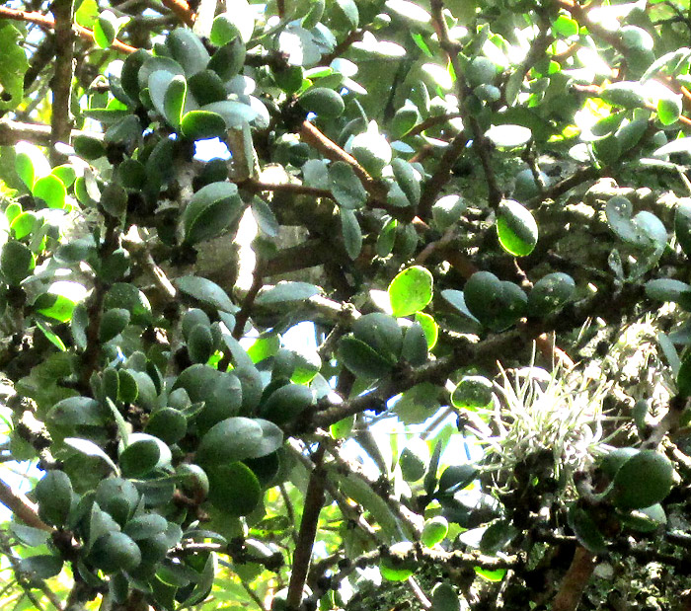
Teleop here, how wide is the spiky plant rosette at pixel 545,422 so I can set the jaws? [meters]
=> 0.060m
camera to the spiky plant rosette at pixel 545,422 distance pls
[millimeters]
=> 552mm
